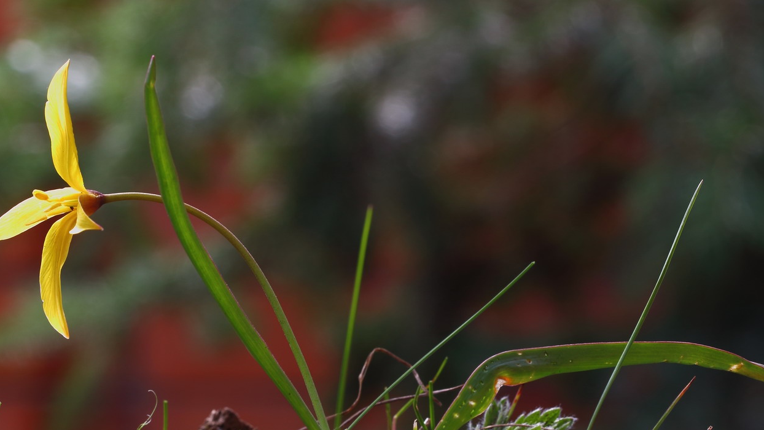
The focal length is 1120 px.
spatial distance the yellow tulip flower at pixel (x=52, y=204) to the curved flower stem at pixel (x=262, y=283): 5.6 cm
